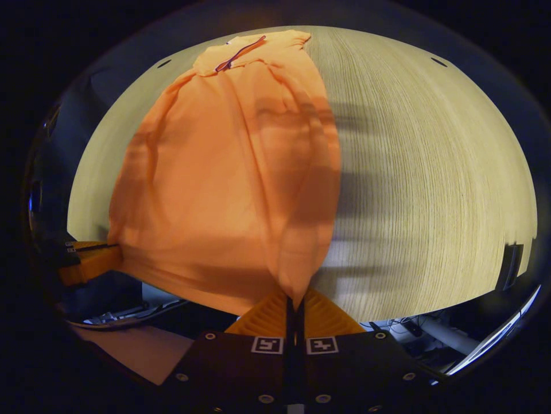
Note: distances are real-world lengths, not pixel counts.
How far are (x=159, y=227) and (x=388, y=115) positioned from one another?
0.274m

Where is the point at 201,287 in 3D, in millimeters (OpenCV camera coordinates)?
(-71, 83, 147)

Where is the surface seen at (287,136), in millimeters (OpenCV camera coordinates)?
(9, -70, 151)

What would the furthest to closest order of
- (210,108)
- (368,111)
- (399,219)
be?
(210,108), (368,111), (399,219)

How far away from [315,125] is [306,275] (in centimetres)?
14.1

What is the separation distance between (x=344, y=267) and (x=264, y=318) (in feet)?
0.245

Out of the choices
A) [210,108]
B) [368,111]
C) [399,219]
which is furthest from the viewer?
[210,108]

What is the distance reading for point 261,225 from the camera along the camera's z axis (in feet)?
0.466

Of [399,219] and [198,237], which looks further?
[198,237]

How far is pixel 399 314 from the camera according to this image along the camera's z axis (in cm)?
10.8

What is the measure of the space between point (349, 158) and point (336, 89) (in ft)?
0.352

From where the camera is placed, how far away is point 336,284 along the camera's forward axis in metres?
0.128

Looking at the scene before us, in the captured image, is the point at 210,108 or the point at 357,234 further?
the point at 210,108

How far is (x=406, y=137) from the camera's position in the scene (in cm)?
13.7

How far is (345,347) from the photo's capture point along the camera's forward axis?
2.00 inches

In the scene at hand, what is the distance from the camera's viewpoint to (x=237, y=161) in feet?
0.527

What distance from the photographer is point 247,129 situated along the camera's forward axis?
163mm

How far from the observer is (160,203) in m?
0.169

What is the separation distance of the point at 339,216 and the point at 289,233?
0.138 ft

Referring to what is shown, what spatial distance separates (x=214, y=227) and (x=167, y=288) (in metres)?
0.101

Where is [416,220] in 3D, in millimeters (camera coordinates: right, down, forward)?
(119, 12, 123)

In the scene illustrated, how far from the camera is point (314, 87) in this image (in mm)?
161

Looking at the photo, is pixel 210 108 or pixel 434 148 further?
pixel 210 108
